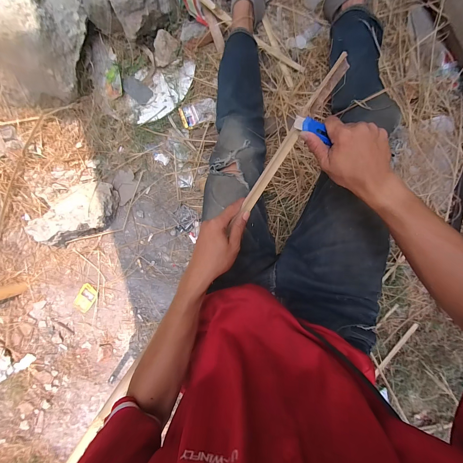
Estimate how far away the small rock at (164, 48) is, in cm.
78.0
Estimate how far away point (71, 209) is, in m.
0.789
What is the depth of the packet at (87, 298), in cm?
90.5
